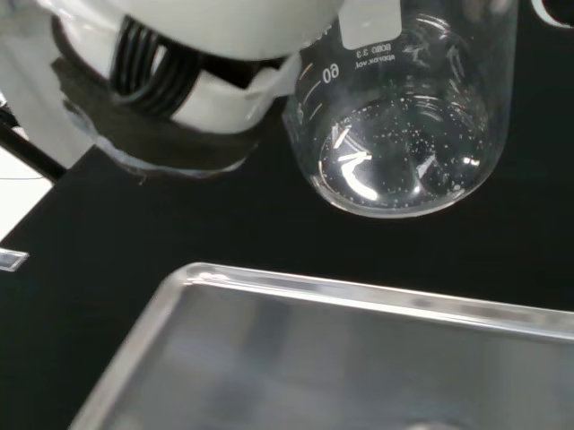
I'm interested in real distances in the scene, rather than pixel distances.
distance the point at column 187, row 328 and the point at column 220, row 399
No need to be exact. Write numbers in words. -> six centimetres
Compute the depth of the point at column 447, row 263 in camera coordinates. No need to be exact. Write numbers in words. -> thirty-two centimetres
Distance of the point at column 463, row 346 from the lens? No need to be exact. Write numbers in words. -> twenty-eight centimetres
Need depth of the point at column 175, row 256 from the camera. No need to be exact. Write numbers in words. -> thirty-eight centimetres
